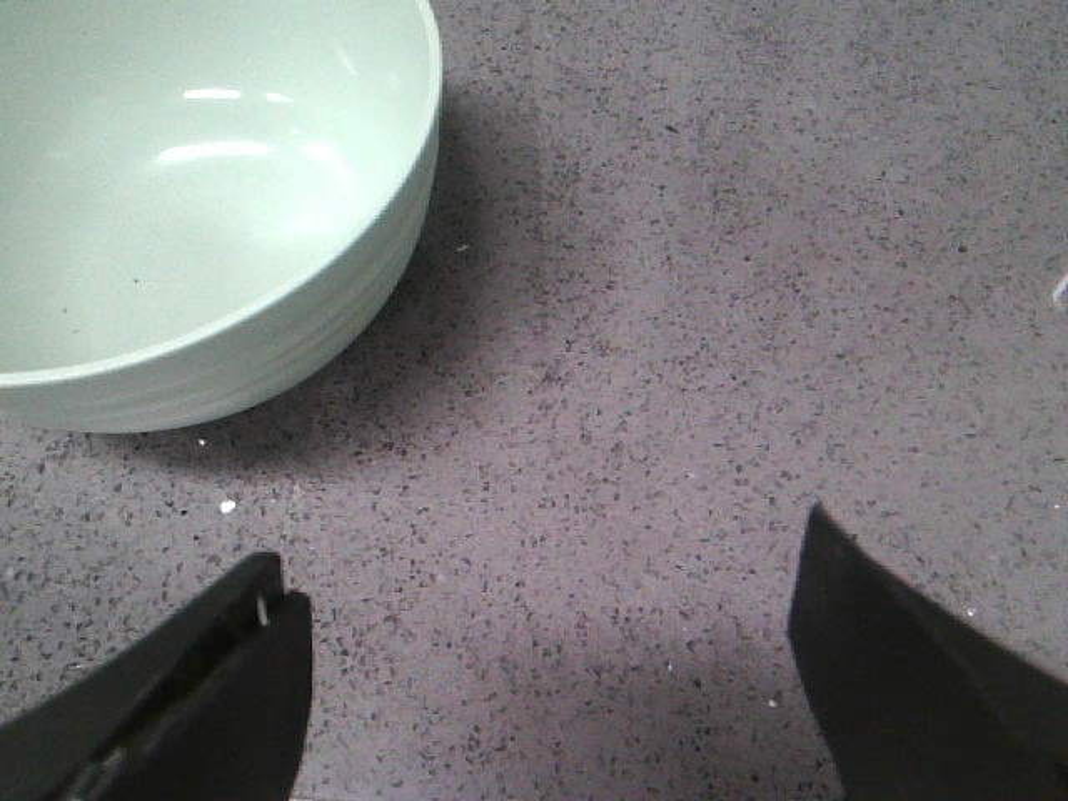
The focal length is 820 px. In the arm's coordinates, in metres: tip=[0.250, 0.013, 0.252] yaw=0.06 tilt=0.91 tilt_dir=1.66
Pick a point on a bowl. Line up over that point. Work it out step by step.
Bowl: at (186, 186)
Going straight down, the gripper lands at: (566, 748)
Offset right in the picture ≈ -0.144 m
Offset up in the picture ≈ 0.204 m
Picture right, in the arm's axes = (cos(yaw), sin(yaw)) = (cos(0.06), sin(0.06)) = (0.998, 0.060)
Picture up, in the arm's axes = (-sin(yaw), cos(yaw)) = (-0.060, 0.998)
Move = offset right × picture right + offset up × picture up = -0.144 × (0.998, 0.060) + 0.204 × (-0.060, 0.998) = (-0.156, 0.195) m
Goal = tip + move = (0.250, 0.013) + (-0.156, 0.195) = (0.094, 0.208) m
Length of the move = √((-0.156)² + 0.195²) = 0.250 m
Lined up before the move (within 0.02 m)? 0.250 ≥ 0.02, so no
